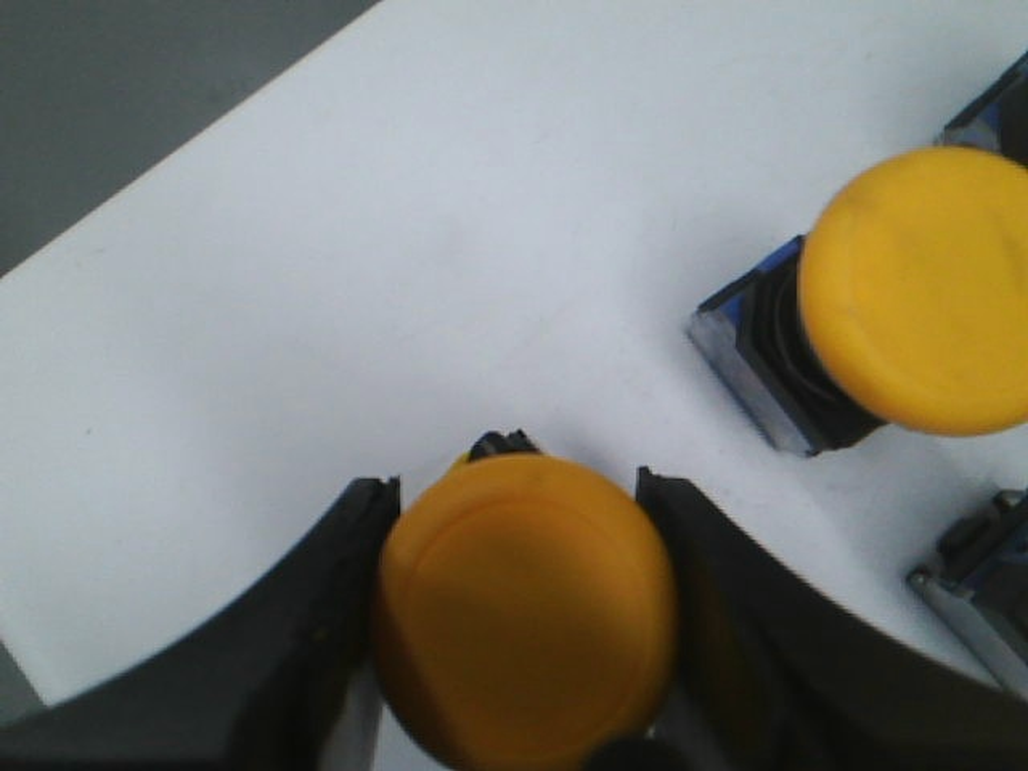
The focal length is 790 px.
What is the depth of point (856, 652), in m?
0.07
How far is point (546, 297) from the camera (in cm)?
17.4
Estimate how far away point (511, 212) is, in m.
0.18
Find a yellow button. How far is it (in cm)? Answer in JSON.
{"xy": [916, 256], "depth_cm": 10.1}
